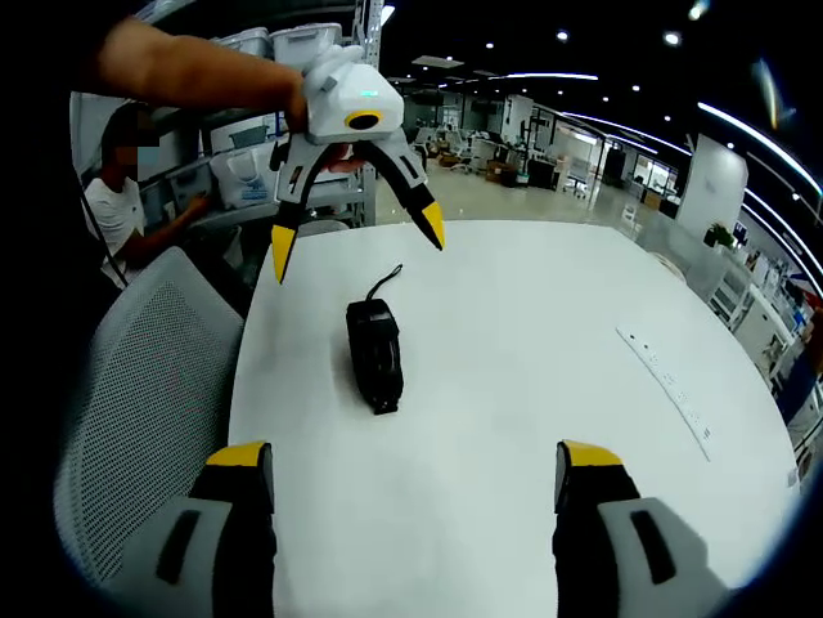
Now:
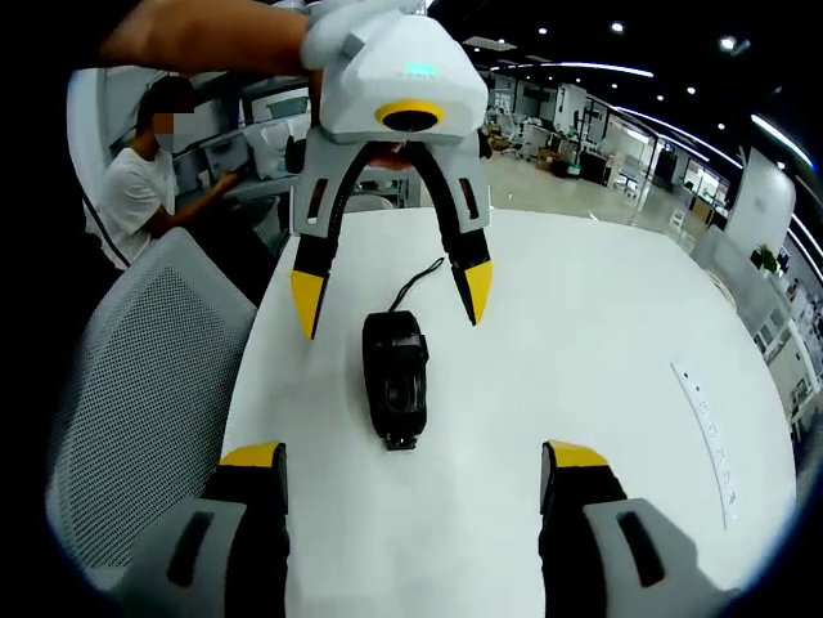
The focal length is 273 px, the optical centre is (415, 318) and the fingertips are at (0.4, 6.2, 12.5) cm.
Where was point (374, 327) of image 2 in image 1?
[355, 310]
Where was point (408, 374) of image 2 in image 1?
[385, 340]
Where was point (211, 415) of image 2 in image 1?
[214, 411]
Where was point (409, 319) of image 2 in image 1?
[382, 304]
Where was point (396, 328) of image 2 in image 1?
[373, 309]
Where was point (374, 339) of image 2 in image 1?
[356, 318]
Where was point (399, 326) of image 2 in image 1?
[374, 308]
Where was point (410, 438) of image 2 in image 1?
[393, 400]
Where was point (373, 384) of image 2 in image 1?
[359, 353]
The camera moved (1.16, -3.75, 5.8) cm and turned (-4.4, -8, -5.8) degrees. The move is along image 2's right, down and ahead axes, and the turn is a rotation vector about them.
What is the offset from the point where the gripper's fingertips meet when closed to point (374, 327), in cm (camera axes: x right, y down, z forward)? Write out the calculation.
Same point in image 1: (355, 310)
Lens distortion: small
Corrected for the turn = (355, 310) rotated by (4.4, 8, 5.8) degrees = (396, 285)
Parallax in y = 285 - 327 = -42 px
Pixels from centre = 285 - 318 = -33 px
Depth = (focal length * move down - pixels from centre * move ahead) / parallax = (273 * (-3.75) - (-33) * 5.8) / (-42) = (-1023.75 - (-191.4)) / (-42) = -832.35 / (-42) = 19.8 cm
Right of the camera = (x - centre x) * depth / focal length = (374 - 415) * 19.8 / 273 = -3.0 cm
Down from the camera = (y - centre y) * depth / focal length = (327 - 318) * 19.8 / 273 = 0.7 cm
From the fingertips = (right, down, depth) - fingertips = (-3.0, 0.7, 19.8) - (0.4, 6.2, 12.5) = (-3.4, -5.5, 7.3) cm
Is that point where the fingertips would close? no
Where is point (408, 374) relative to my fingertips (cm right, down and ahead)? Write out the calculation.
Same point in image 1: (385, 340)
Lens distortion: small
Corrected for the turn = (385, 340) rotated by (4.4, 8, 5.8) degrees = (422, 318)
Parallax in y = 318 - 374 = -56 px
Pixels from centre = 318 - 318 = 0 px
Depth = (focal length * move down - pixels from centre * move ahead) / parallax = (273 * (-3.75) - 0 * 5.8) / (-56) = (-1023.75 - 0) / (-56) = -1023.75 / (-56) = 18.3 cm
Right of the camera = (x - centre x) * depth / focal length = (408 - 415) * 18.3 / 273 = -0.5 cm
Down from the camera = (y - centre y) * depth / focal length = (374 - 318) * 18.3 / 273 = 3.8 cm
From the fingertips = (right, down, depth) - fingertips = (-0.5, 3.8, 18.3) - (0.4, 6.2, 12.5) = (-0.9, -2.4, 5.8) cm
Is that point where the fingertips would close? no
